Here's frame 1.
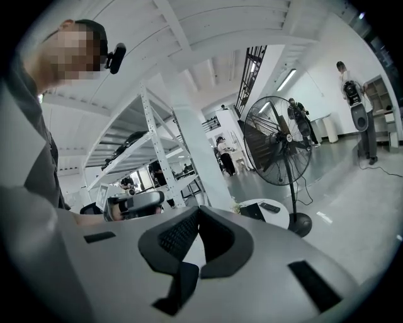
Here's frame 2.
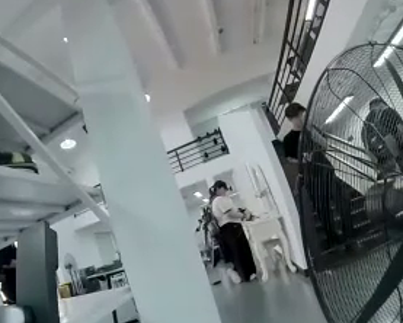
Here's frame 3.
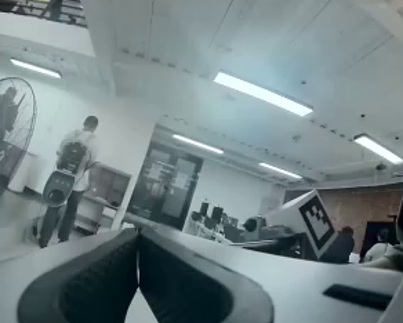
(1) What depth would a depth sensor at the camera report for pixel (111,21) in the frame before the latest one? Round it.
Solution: 39 inches
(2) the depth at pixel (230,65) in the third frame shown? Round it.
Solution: 99 inches
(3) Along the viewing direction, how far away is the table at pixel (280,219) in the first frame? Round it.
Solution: 15 inches
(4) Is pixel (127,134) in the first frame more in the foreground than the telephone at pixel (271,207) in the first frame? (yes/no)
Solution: No
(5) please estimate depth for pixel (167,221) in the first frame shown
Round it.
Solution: 3 inches
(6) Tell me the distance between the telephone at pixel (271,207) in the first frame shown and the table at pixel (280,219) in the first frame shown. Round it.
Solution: 5 inches
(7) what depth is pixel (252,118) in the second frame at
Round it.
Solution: 113 inches
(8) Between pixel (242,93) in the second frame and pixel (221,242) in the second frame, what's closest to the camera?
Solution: Pixel (221,242) in the second frame
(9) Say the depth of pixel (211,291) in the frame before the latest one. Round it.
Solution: 27 inches
